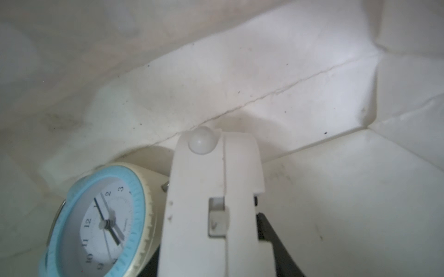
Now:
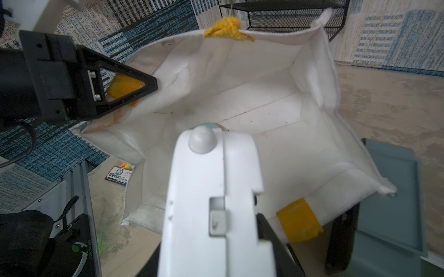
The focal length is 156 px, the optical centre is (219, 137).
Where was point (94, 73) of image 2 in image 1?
moved
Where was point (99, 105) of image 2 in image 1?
moved
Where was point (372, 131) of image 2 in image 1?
out of view
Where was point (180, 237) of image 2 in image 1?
moved
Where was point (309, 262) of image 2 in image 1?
out of view
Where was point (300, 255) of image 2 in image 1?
out of view
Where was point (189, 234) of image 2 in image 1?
moved
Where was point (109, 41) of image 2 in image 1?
out of view
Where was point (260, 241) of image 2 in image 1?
on the gripper
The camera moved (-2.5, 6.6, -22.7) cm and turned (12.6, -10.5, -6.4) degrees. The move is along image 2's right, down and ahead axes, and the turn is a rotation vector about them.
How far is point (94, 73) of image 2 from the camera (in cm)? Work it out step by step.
Match in image 1: it moved, so can't triangulate
Depth by eye ≈ 15.8 cm
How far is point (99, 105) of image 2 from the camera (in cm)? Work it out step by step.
Match in image 1: it moved, so can't triangulate
Depth by eye ≈ 16.4 cm
